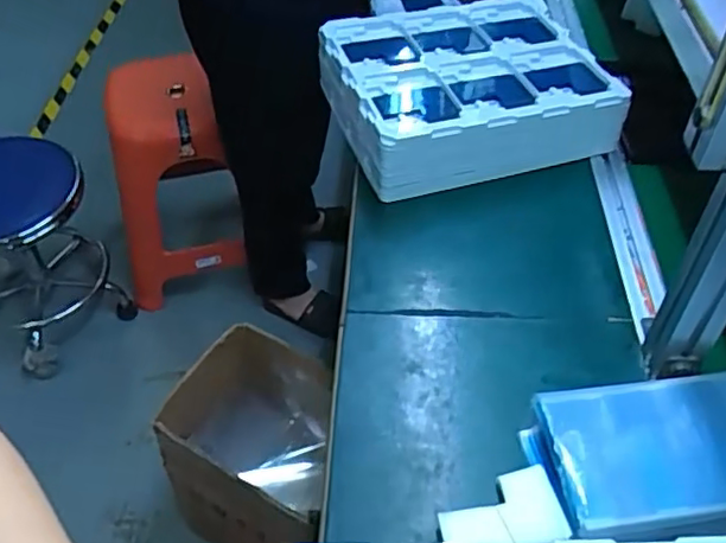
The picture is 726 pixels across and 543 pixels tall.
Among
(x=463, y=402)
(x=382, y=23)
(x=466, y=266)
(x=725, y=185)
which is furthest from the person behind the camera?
(x=382, y=23)

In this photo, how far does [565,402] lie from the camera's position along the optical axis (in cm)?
61.0

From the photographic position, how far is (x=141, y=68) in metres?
1.44

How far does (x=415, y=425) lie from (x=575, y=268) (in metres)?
0.26

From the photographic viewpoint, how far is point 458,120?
0.80m

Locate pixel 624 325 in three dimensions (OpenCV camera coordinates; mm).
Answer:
(261, 54, 713)

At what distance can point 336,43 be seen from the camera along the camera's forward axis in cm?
92.5

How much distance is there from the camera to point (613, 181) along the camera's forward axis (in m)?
0.86

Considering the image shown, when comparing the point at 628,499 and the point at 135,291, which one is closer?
the point at 628,499

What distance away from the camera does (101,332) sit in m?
1.53

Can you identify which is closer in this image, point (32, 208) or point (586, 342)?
point (586, 342)

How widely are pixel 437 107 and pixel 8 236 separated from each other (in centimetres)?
90.9

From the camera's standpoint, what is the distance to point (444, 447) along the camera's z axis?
2.058 ft

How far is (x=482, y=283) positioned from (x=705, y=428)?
25.4cm

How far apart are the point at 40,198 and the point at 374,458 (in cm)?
103.5

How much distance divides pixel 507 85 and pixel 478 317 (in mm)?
334

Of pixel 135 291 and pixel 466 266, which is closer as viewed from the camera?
pixel 466 266

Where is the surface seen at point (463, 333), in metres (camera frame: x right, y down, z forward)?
(0.100, 0.062, 0.712)

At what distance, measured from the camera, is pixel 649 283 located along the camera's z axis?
2.480 feet

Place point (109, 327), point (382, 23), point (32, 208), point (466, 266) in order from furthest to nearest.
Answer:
point (109, 327), point (32, 208), point (382, 23), point (466, 266)

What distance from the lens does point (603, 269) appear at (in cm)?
76.7

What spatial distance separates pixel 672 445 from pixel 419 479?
20.9 centimetres

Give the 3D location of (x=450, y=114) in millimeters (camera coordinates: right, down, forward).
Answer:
(104, -187, 844)
